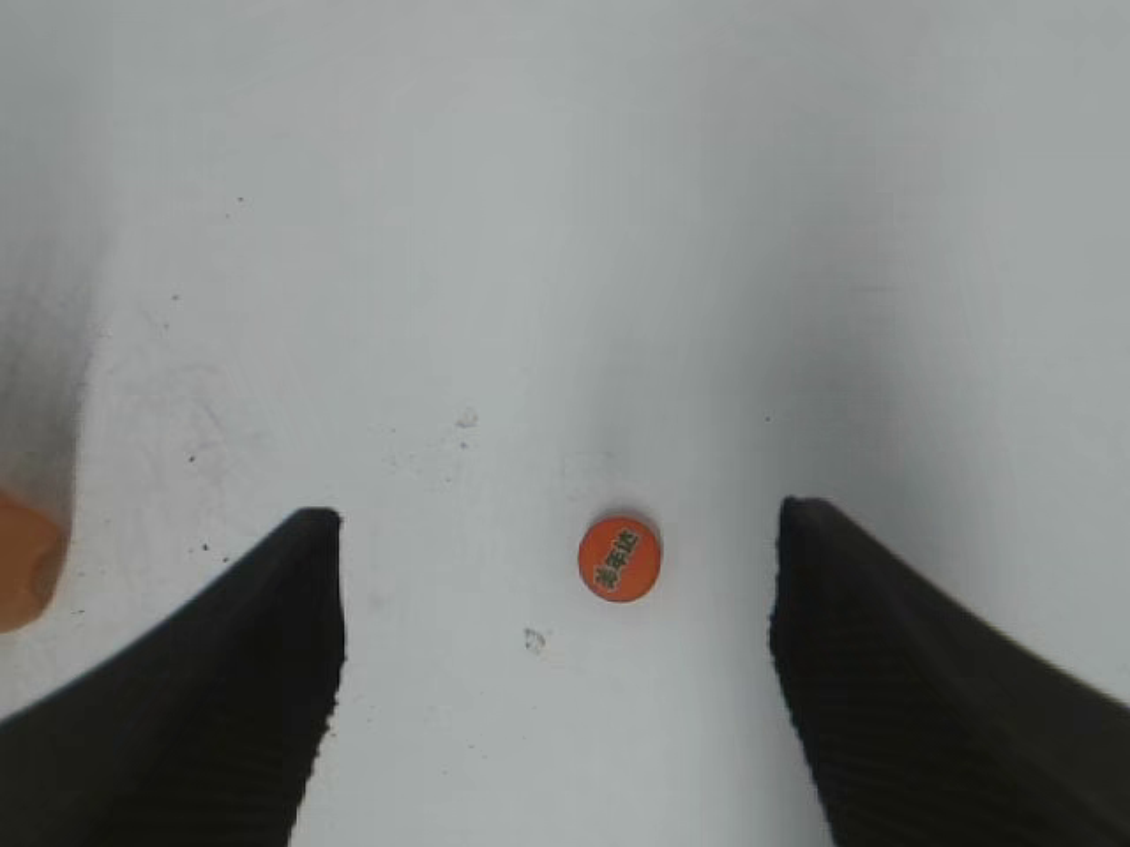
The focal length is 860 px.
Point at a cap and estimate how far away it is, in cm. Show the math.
Pixel: (617, 554)
Endpoints: (620, 512), (620, 602)
Apparent size = 602 - 512 = 90 px
Actual size: about 3.1 cm
Depth = focal length * actual size / apparent size = 860 * 3.1 / 90 = 29.6 cm
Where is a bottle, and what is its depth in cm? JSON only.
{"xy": [27, 562], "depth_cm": 32.2}
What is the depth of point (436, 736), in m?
0.309
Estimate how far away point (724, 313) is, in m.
0.320
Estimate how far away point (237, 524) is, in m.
0.333
